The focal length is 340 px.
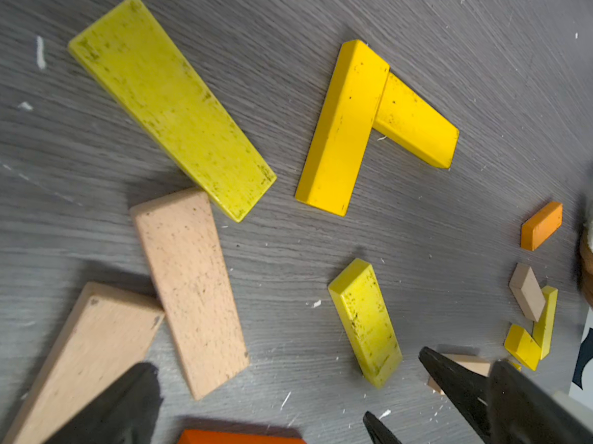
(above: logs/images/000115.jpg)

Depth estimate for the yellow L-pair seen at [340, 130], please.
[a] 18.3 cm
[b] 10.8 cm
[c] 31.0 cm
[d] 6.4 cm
a
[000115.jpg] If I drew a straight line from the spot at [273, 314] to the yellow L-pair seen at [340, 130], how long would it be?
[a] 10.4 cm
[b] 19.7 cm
a
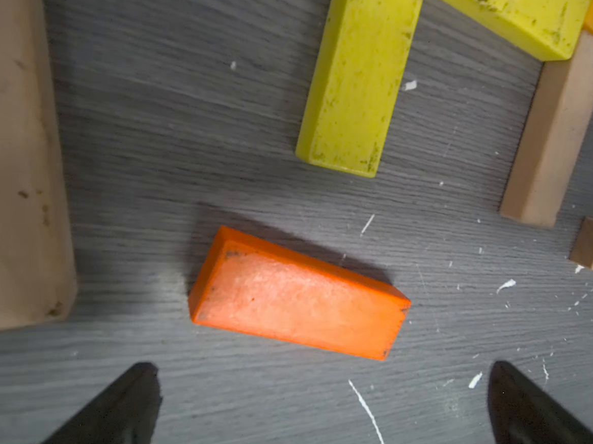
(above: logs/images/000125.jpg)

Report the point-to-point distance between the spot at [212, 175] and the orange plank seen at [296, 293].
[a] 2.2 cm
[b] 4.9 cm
b
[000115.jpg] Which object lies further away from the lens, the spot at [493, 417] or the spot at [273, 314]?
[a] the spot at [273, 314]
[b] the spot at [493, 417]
a
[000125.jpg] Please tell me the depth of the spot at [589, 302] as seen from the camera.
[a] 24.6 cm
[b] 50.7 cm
a
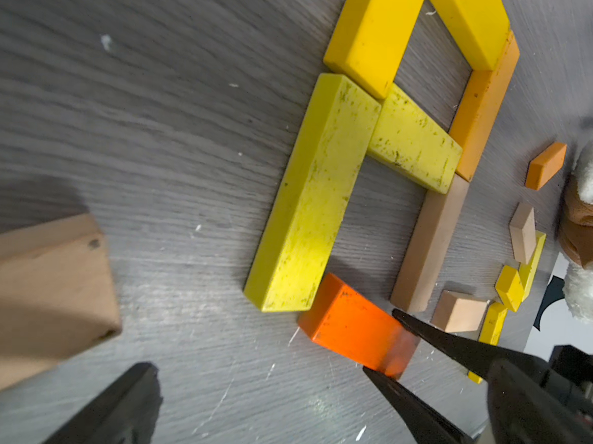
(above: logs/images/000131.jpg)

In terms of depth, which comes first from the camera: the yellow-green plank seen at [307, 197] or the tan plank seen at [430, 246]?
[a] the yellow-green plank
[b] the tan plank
a
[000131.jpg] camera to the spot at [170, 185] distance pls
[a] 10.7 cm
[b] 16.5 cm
a
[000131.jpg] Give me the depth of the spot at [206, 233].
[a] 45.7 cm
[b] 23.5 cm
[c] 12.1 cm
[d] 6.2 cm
c
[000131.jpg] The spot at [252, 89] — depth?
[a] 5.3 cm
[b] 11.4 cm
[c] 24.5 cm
b
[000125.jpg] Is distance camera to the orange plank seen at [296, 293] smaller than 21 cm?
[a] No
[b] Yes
b
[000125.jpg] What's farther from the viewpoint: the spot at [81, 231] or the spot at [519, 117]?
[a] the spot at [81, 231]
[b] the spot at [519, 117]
b
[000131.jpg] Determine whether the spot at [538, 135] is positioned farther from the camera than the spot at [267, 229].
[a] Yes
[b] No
a
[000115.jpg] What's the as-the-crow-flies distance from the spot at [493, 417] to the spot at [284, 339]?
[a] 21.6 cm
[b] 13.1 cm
b
